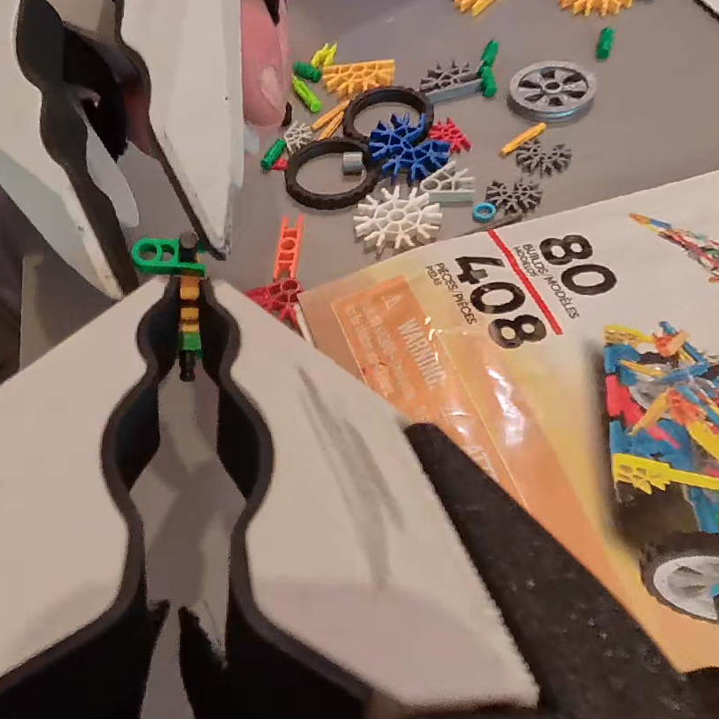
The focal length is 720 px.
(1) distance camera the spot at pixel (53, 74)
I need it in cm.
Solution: 16.0 cm
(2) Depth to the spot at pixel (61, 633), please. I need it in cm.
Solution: 6.3 cm
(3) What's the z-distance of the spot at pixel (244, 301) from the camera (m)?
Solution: 0.122 m
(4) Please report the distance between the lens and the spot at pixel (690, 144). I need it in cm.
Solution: 35.7 cm
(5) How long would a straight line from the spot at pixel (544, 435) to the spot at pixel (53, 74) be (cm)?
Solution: 19.1 cm
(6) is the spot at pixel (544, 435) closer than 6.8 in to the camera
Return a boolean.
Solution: false
